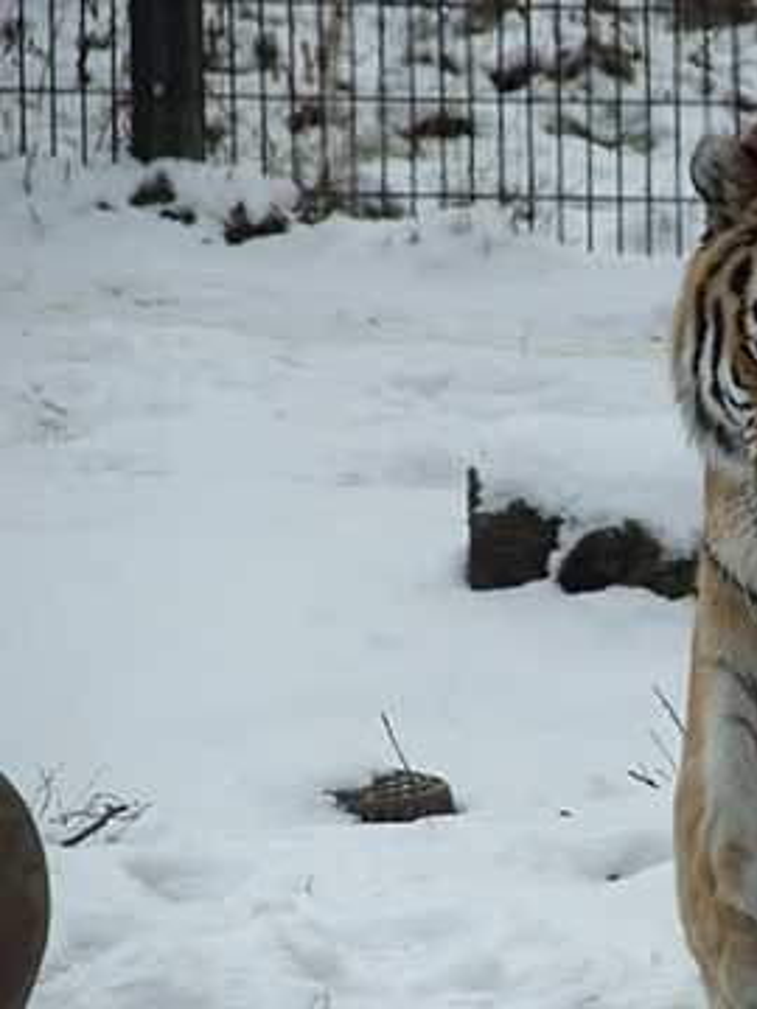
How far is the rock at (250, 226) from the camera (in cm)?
2000.0
